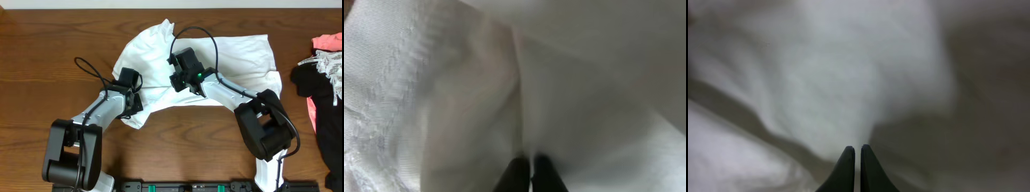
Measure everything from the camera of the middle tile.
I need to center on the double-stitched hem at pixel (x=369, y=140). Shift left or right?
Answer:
That's left.
